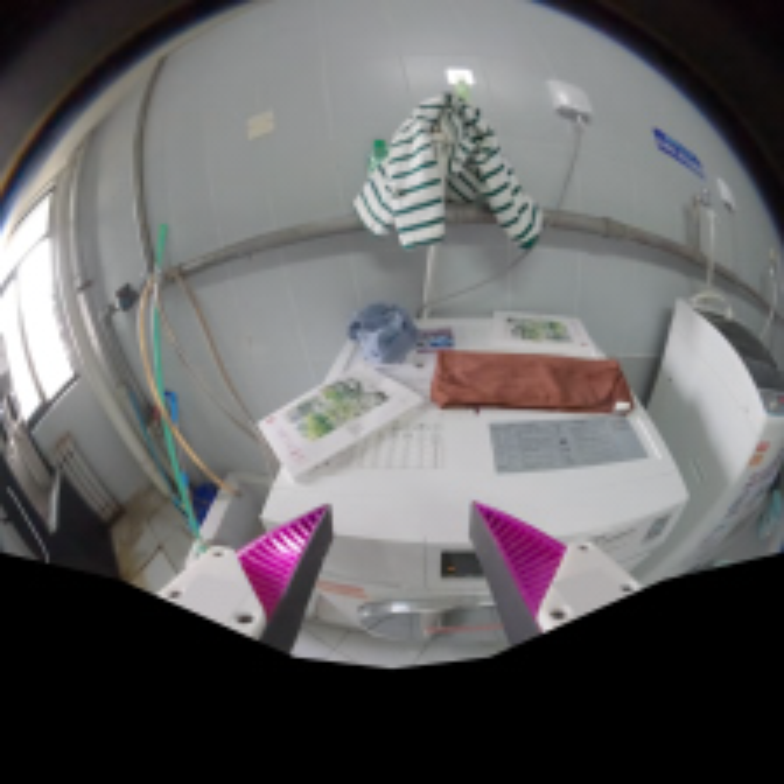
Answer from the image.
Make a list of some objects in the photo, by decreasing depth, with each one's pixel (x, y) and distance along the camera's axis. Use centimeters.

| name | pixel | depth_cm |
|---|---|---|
| blue crumpled cloth | [386, 334] | 63.6 |
| brown folded cloth | [460, 376] | 51.8 |
| metal pipe | [614, 229] | 49.1 |
| green striped shirt | [407, 197] | 45.8 |
| white washing machine | [400, 561] | 32.5 |

